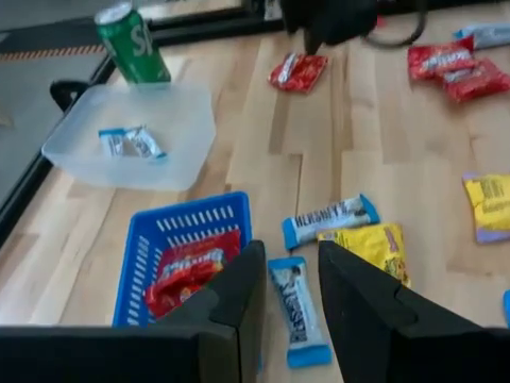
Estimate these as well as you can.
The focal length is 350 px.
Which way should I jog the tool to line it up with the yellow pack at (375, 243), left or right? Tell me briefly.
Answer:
The yellow pack at (375, 243)? right.
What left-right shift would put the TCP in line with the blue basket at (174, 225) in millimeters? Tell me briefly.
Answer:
Close to 94 millimetres to the left.
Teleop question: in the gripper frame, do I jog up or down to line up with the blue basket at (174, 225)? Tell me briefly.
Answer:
Go down.
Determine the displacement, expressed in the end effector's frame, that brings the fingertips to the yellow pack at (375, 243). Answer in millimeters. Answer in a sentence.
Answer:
Move the gripper 87 millimetres to the right, 83 millimetres down and 165 millimetres forward.
